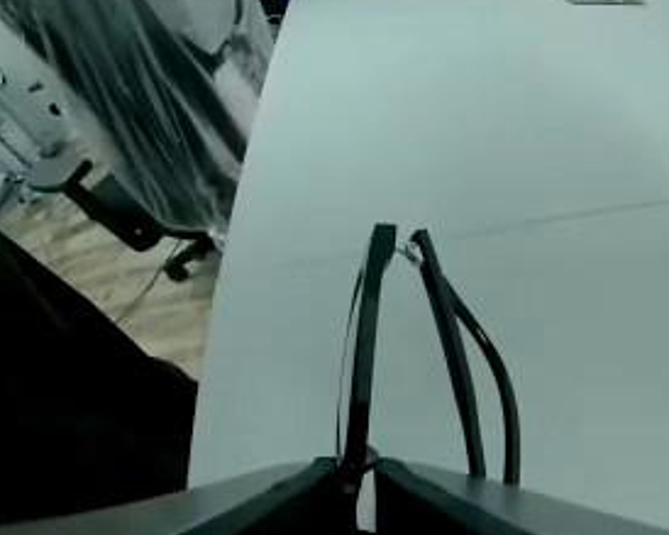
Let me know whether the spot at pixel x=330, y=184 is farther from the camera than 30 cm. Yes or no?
no

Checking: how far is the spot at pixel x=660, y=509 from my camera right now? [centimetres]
approx. 8.1 cm

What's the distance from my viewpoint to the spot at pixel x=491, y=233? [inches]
approx. 6.3 in

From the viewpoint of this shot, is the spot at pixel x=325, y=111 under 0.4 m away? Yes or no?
yes

